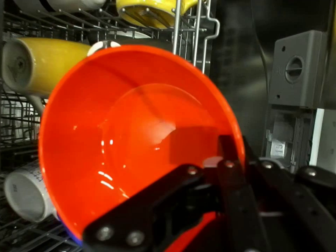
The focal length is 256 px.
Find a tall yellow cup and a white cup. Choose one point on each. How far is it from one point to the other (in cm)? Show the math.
Tall yellow cup: at (55, 64), depth: about 31.3 cm
White cup: at (26, 196), depth: about 35.5 cm
Offset in the image plane: about 18.3 cm
Depth offset = 35.5 - 31.3 = 4.2 cm
Total distance = sqrt(offset in the image plane^2 + depth offset^2) = sqrt(18.3^2 + 4.2^2) = 18.8 cm
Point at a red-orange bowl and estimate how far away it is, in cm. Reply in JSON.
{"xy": [131, 105], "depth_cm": 20.0}
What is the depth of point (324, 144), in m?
0.30
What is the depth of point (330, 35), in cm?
31.2
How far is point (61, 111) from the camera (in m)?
0.18
